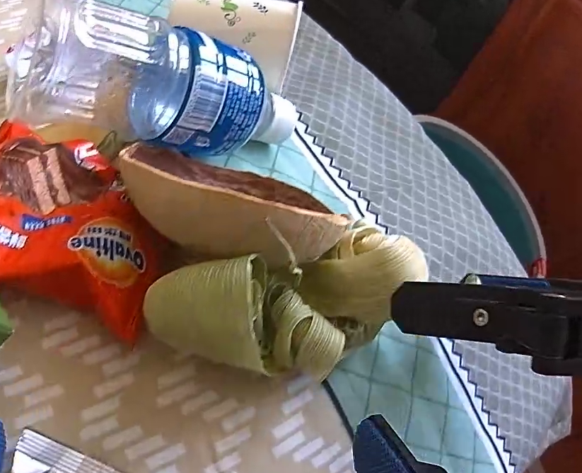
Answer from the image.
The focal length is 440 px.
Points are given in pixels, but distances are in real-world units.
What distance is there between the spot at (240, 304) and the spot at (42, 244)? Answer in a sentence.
I get 7.8 cm.
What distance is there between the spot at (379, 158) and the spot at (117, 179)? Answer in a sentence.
I get 20.1 cm.
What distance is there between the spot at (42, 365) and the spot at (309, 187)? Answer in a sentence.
I get 17.8 cm.
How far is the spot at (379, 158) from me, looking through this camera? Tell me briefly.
About 31.4 cm from the camera.
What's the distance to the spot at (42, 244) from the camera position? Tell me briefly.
Maybe 14.3 cm.
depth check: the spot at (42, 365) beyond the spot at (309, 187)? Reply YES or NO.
NO
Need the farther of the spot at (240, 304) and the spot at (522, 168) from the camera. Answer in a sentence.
The spot at (522, 168) lies farther out.
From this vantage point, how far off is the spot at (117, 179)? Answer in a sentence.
The spot at (117, 179) sits about 17.0 cm away.
